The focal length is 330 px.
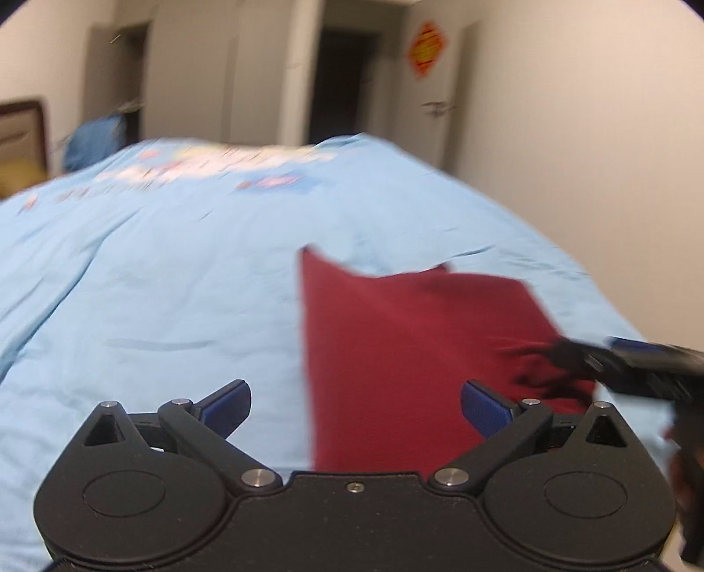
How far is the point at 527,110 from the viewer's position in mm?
1577

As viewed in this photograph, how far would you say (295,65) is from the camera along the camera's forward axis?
2.23 m

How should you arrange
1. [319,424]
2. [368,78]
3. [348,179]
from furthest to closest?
[368,78], [348,179], [319,424]

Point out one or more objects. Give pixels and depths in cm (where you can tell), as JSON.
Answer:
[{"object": "light blue bed cover", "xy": [154, 286], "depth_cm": 33.5}, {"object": "dark red small garment", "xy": [396, 352]}]

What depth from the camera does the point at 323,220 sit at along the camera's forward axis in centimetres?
55.8

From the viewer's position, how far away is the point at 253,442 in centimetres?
19.6

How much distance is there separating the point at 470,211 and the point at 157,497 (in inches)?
29.30

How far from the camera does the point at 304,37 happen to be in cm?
209.3

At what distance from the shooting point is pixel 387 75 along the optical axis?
325.7 cm

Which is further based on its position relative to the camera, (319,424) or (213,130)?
(213,130)

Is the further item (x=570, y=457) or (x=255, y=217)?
(x=255, y=217)

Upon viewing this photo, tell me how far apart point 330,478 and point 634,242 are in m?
1.61

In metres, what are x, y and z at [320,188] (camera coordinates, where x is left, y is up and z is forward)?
(0.088, 0.269, 0.732)

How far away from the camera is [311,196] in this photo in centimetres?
67.6

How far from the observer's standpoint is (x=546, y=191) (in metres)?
1.57

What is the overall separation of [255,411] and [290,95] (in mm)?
2906

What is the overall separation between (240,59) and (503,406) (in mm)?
3066

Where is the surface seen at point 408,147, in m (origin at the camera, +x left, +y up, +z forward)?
(-0.420, 1.303, 2.485)
